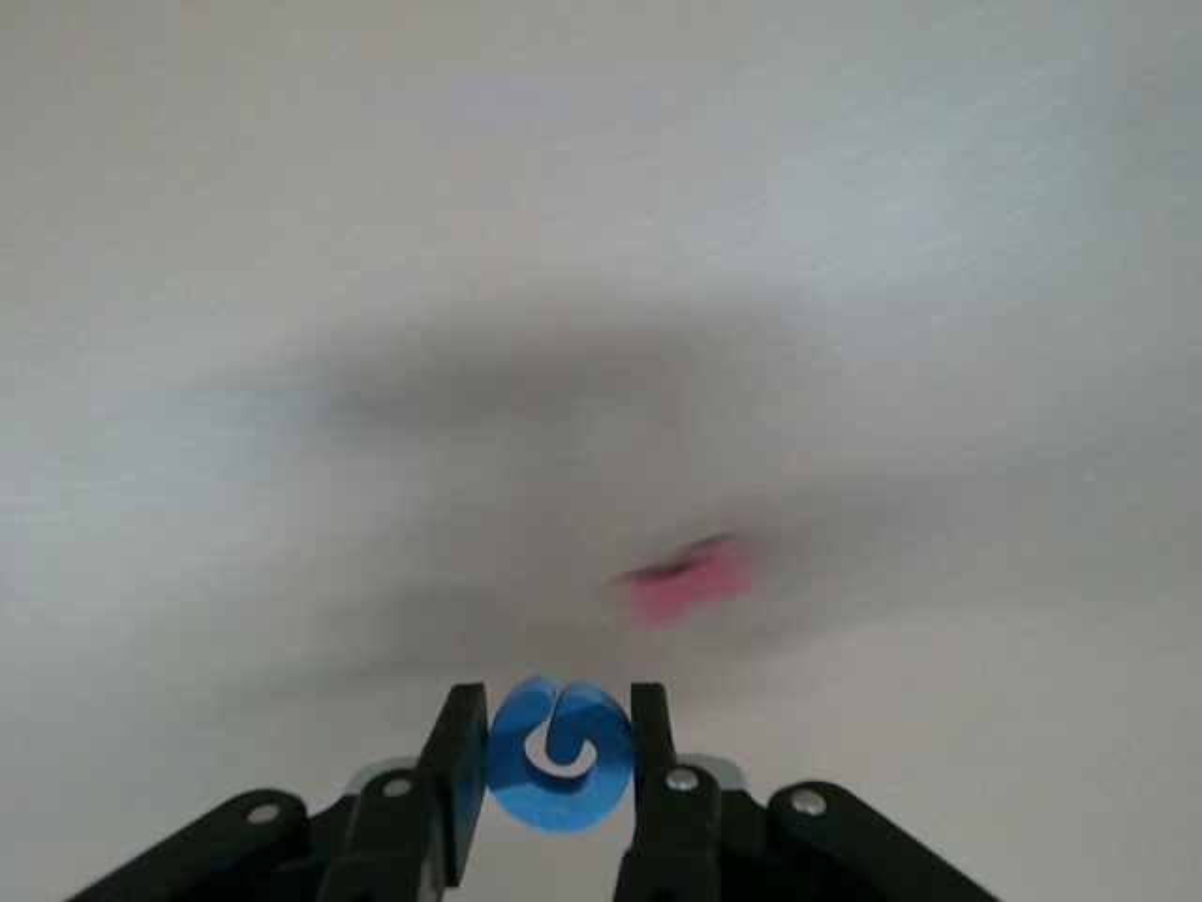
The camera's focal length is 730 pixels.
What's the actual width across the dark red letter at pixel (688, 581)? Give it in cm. 1.6 cm
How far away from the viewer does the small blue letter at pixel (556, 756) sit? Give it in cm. 14.6 cm
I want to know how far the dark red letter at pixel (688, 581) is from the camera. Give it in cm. 20.4 cm
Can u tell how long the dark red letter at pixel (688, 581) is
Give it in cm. 3.7 cm
